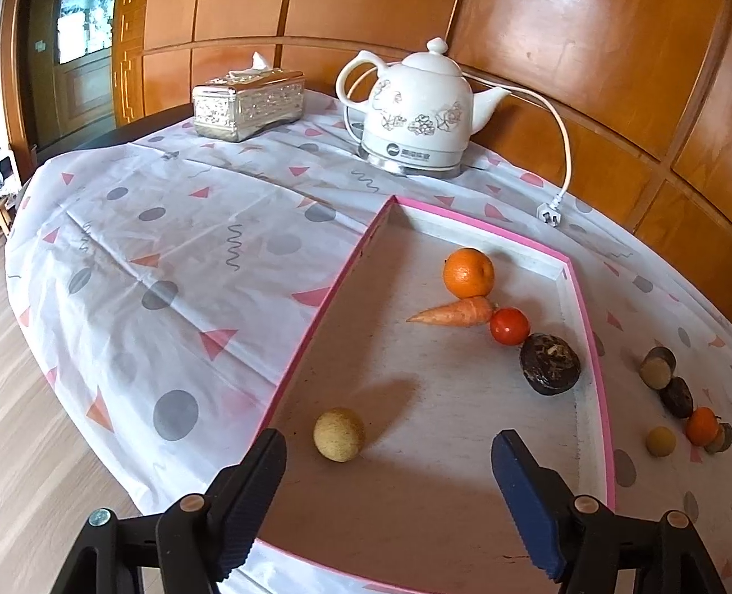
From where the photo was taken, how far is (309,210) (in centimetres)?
33.4

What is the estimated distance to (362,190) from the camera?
37.9 cm

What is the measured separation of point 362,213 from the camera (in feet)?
1.114

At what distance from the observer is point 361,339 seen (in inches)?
8.63

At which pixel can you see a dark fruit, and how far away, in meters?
(548,363), 0.199 meters

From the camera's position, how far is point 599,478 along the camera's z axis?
14.4 centimetres

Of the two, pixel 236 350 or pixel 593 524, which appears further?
pixel 236 350

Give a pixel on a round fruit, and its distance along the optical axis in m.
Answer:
(339, 434), 0.149 m

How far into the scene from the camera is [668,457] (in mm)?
181

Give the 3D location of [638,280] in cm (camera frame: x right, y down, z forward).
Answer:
(34.1, -3.4, 33.6)

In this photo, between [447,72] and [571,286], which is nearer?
[571,286]

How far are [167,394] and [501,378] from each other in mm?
212

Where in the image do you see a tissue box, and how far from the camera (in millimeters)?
(248,102), 453 millimeters

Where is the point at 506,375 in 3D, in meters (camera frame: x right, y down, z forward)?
(0.094, 0.052, 0.215)

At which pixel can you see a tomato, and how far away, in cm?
(510,327), 22.2 cm

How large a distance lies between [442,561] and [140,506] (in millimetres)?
183

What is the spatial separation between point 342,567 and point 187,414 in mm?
116

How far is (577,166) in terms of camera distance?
438mm

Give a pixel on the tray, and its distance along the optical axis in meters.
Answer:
(329, 309), 0.213 meters

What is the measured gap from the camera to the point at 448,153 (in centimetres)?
42.6

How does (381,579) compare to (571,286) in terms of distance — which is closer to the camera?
(381,579)

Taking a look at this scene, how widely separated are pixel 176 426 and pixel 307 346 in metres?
0.089

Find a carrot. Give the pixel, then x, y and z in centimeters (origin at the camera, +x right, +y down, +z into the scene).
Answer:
(453, 311), at (6.0, 0.9, 23.3)
